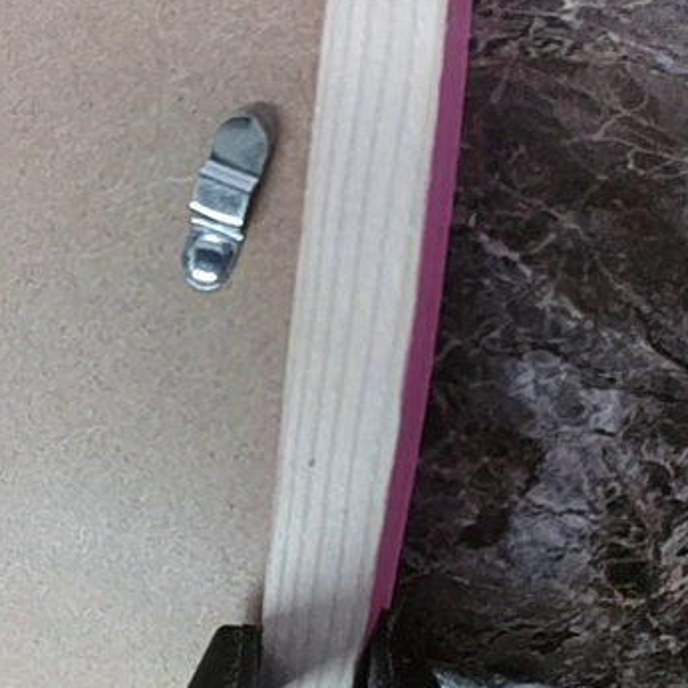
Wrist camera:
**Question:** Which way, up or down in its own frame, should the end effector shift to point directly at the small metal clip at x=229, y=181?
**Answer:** Up.

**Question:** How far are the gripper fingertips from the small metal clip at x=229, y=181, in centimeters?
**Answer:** 7.0 cm.

